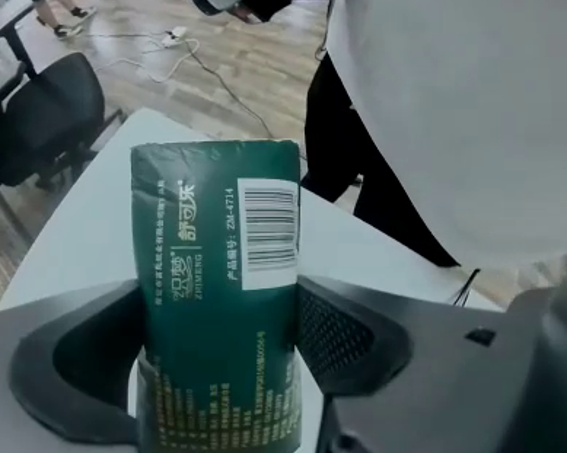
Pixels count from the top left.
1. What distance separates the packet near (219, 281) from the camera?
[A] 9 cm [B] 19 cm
[A] 9 cm
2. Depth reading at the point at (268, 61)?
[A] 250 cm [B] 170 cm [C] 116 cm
[C] 116 cm
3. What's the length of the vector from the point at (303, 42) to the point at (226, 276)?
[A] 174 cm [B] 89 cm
[A] 174 cm
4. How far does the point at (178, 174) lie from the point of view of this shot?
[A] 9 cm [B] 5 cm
[A] 9 cm
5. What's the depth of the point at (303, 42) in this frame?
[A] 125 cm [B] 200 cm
[A] 125 cm
